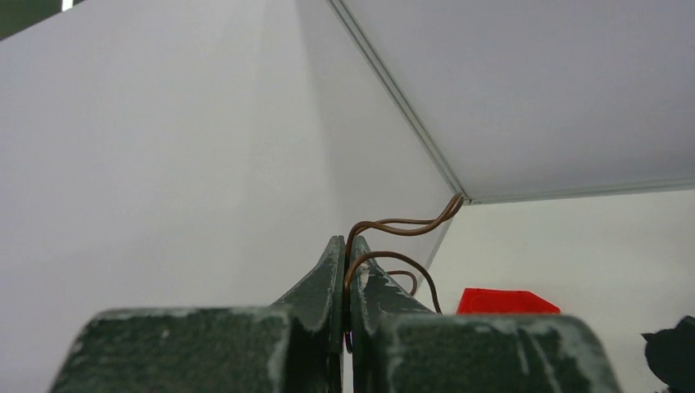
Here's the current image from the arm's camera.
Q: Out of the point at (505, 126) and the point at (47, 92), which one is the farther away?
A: The point at (505, 126).
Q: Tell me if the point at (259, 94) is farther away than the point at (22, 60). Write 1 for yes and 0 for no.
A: 1
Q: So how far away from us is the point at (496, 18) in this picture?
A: 0.756 metres.
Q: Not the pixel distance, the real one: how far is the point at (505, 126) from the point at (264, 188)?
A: 0.637 metres.
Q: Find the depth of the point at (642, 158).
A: 0.800 metres.
